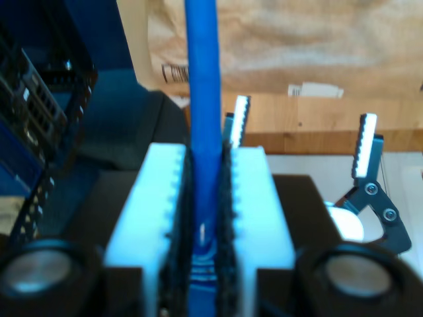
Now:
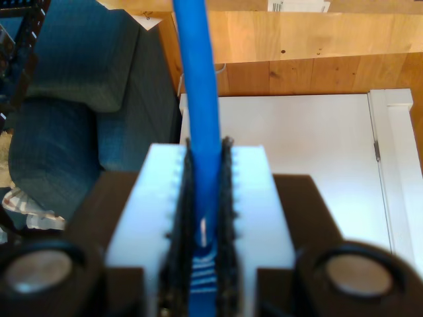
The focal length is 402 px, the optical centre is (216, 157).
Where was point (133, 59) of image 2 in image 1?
[157, 121]
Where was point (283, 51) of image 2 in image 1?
[300, 123]
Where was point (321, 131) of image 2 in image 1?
[334, 191]
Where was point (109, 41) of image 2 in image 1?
[137, 106]
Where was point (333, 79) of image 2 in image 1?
[346, 142]
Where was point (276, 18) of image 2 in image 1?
[295, 100]
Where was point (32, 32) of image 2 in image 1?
[80, 107]
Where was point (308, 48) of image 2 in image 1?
[323, 123]
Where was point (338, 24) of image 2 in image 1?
[351, 103]
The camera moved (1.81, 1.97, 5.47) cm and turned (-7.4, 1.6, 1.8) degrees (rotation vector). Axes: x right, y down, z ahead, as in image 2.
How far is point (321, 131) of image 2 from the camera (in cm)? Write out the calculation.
Match in image 1: (334, 191)
Lens distortion: small
Corrected for the turn = (334, 191) rotated by (7.4, -1.6, -1.8) degrees = (322, 135)
Parallax in y = 135 - 131 = 4 px, too small to triangulate
Estimated depth ~ 195.2 cm
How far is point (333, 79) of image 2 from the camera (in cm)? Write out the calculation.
Match in image 1: (346, 142)
Lens distortion: small
Corrected for the turn = (346, 142) rotated by (7.4, -1.6, -1.8) degrees = (334, 86)
Parallax in y = 86 - 79 = 7 px, too small to triangulate
Estimated depth ~ 202.0 cm
